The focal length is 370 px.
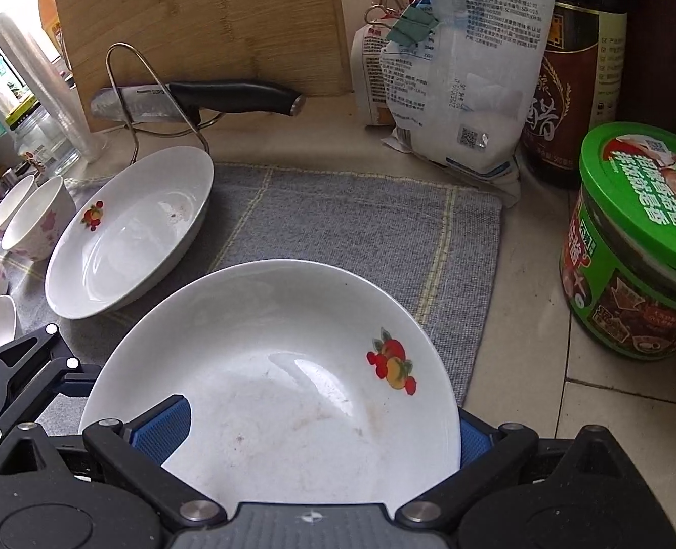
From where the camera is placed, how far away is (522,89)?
0.552 ft

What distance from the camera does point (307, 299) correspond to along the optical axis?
165 millimetres

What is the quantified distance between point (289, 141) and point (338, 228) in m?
0.127

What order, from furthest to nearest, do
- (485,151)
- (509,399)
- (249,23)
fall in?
(249,23)
(485,151)
(509,399)

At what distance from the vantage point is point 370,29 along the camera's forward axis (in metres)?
0.244

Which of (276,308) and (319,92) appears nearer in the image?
(276,308)

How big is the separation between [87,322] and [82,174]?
0.314m

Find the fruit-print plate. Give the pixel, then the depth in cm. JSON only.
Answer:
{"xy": [284, 387], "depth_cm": 16.1}

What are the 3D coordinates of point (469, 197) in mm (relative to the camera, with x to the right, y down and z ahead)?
(82, -49, 223)

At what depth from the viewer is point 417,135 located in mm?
242

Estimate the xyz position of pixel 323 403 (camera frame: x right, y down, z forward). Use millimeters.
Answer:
(-6, 54, 153)

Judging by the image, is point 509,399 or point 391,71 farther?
point 391,71

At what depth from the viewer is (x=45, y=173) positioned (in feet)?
1.554

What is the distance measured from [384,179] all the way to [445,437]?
0.616ft

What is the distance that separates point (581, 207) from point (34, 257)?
0.471 m

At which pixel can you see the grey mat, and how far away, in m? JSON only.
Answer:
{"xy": [365, 220], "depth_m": 0.237}

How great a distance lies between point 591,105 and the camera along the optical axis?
0.525ft

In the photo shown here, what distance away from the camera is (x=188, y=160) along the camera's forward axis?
29.5 centimetres

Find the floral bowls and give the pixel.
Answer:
(36,220)

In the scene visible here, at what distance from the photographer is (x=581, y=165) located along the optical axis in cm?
13.1
